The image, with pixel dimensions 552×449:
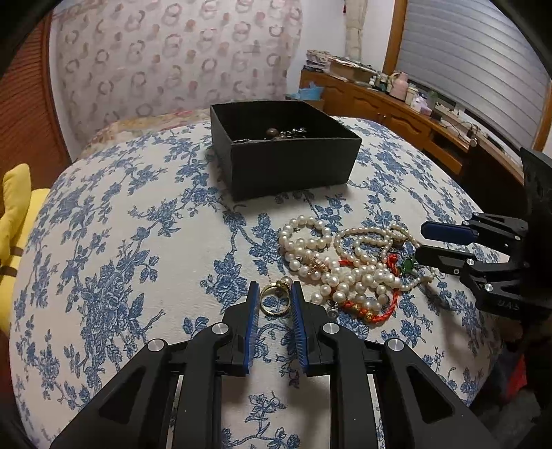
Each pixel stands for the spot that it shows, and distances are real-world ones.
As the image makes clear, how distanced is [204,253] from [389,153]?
1.098ft

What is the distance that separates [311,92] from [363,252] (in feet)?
6.329

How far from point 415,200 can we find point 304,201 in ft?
0.507

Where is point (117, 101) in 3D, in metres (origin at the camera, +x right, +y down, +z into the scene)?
(-1.405, -1.180, 1.197)

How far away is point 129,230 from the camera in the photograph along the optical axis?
0.153m

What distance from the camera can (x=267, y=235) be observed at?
0.165m

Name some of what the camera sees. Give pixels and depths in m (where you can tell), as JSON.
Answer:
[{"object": "black square cardboard box", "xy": [289, 165], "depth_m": 0.175}, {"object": "gold metal ring", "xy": [275, 297]}]

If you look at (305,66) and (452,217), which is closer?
(452,217)

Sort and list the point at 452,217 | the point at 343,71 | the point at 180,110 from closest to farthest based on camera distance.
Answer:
the point at 452,217
the point at 343,71
the point at 180,110

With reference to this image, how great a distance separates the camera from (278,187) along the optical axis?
0.625ft

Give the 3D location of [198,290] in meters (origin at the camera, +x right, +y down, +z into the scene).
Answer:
(-0.050, 0.036, 0.129)

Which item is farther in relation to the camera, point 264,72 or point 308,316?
point 264,72

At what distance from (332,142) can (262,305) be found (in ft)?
0.475

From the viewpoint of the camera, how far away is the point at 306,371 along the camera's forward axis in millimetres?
64

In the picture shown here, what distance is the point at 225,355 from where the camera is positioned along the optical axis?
0.067 meters

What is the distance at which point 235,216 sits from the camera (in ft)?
0.573

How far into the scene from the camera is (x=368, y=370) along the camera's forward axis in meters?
0.064

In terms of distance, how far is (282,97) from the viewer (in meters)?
1.886
